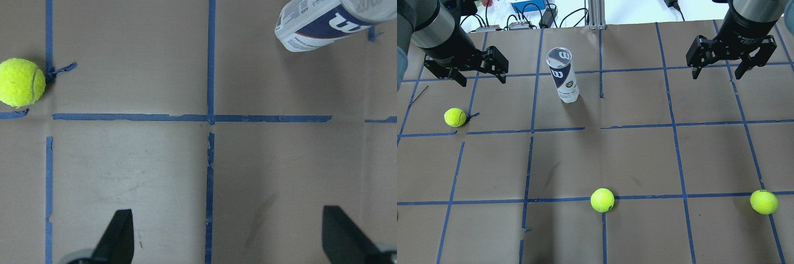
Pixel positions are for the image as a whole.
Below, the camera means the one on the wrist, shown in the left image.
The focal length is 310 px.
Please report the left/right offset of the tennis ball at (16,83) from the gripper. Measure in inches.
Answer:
9.9 inches left.
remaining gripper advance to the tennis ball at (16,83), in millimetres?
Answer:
249 millimetres.
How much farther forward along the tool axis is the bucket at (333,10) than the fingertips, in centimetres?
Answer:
14.9 centimetres.
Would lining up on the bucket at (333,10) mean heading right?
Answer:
Yes.
